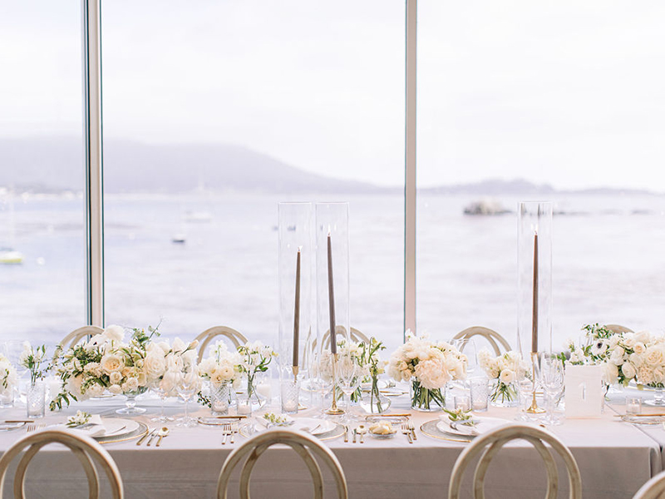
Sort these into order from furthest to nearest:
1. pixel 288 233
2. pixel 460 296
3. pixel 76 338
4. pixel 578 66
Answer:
pixel 460 296 > pixel 578 66 > pixel 76 338 > pixel 288 233

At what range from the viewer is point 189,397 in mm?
2135

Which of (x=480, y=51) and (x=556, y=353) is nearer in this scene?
(x=556, y=353)

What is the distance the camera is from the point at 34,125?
11625mm

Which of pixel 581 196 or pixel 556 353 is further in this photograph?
pixel 581 196

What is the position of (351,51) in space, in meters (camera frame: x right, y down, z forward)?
(0.31, -3.28, 10.96)

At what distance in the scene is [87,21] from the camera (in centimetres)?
385

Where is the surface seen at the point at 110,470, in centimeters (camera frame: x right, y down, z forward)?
(-49, 48, 145)

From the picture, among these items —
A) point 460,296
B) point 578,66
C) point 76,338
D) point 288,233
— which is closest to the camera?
point 288,233

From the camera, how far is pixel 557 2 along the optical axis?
11695mm

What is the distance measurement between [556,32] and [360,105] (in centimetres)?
398

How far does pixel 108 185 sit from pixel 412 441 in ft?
41.5

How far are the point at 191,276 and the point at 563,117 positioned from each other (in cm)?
821

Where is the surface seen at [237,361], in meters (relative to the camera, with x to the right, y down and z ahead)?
(-0.31, 0.37, 2.18)

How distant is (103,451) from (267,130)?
11.0 m

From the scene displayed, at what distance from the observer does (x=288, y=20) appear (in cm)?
1229

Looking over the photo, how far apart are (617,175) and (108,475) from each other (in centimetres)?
1142

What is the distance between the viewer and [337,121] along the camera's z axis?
11.9 metres

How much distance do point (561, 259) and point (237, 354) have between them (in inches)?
485

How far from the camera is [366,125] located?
11.2 metres

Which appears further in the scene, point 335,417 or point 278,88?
point 278,88

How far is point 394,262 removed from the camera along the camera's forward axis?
578 inches

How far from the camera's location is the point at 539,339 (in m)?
2.15
